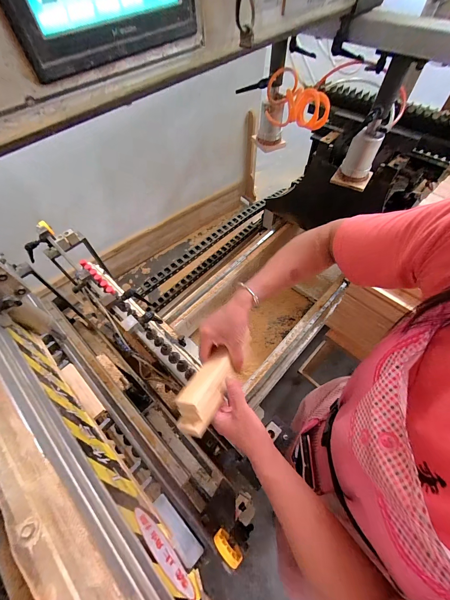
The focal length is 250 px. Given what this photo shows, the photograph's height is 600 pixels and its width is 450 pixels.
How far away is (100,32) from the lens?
0.238 metres

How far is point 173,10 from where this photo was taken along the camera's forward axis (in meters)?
0.280

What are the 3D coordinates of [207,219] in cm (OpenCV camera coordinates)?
(-13.8, -65.2, 200.3)

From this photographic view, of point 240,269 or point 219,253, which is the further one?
point 219,253

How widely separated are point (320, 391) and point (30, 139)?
2.261 ft

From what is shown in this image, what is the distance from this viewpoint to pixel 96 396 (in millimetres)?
487

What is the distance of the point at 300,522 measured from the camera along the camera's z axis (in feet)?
1.040

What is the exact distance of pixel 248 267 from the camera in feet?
4.986

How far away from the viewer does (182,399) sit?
0.357 m

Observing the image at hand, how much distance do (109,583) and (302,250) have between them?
0.435 m

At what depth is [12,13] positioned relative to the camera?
19.6 cm

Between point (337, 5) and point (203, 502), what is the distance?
47.57 inches

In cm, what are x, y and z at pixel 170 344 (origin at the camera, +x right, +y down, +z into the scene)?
(-14.9, 12.2, 67.6)

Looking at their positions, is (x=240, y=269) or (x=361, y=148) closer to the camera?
(x=361, y=148)

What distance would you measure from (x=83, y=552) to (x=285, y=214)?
5.856 feet

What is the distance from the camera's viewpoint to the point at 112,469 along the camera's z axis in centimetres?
32.5

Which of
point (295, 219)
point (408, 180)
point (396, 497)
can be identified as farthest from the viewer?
point (295, 219)

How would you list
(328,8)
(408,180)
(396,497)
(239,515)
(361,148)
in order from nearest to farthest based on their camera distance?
1. (396,497)
2. (328,8)
3. (361,148)
4. (239,515)
5. (408,180)

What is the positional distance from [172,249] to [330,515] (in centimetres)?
184.5

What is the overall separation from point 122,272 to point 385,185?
165.4cm

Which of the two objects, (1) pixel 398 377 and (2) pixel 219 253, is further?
(2) pixel 219 253

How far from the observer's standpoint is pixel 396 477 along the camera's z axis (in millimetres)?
192

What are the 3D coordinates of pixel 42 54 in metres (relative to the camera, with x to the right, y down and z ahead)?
(-0.162, -0.218, 0.220)
